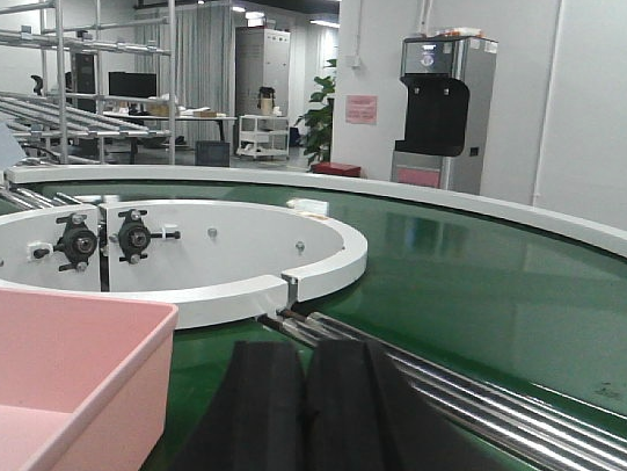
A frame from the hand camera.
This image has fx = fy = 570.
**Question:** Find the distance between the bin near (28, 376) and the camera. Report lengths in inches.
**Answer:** 18.0 inches

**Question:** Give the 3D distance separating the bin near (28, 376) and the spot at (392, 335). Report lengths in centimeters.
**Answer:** 37.7 centimeters

